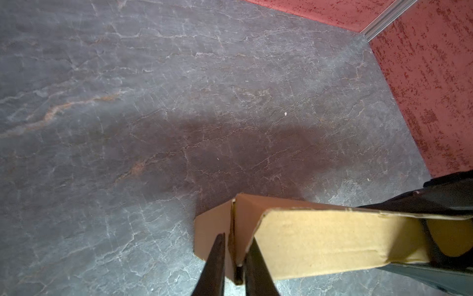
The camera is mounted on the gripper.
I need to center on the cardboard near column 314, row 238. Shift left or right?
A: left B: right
B
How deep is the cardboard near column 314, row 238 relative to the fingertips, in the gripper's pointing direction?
1.2 cm
